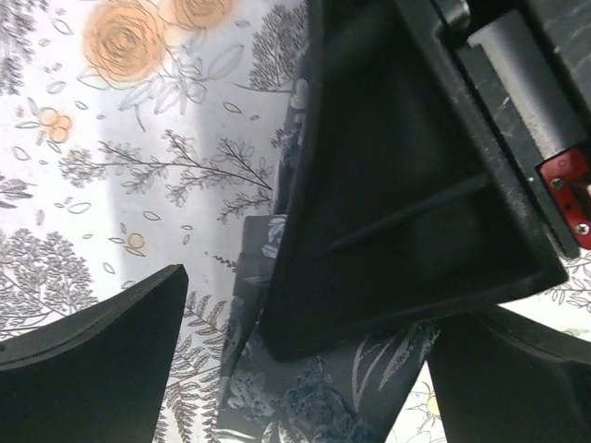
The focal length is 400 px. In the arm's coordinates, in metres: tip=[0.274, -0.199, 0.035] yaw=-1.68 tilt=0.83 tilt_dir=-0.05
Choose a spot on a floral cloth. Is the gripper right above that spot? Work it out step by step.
Floral cloth: pixel (104, 137)
Spot straight below the gripper: (300, 275)
Gap right in the picture: about -0.095 m
Gap up in the picture: about 0.057 m
Picture right, in the arm's axes = (cos(yaw), sin(yaw)) = (cos(-1.68), sin(-1.68)) = (-0.109, -0.994)
Picture up, in the arm's axes = (-sin(yaw), cos(yaw)) = (0.994, -0.109)
Move = gap right * picture right + gap up * picture up = -0.095 * (-0.109, -0.994) + 0.057 * (0.994, -0.109) = (0.067, 0.088) m
Target = tip + move = (0.274, -0.199) + (0.067, 0.088) = (0.341, -0.111) m
Length of the move = sqrt(0.067^2 + 0.088^2) = 0.111 m
Lined up (within 0.02 m)? 0.111 >= 0.02, so no
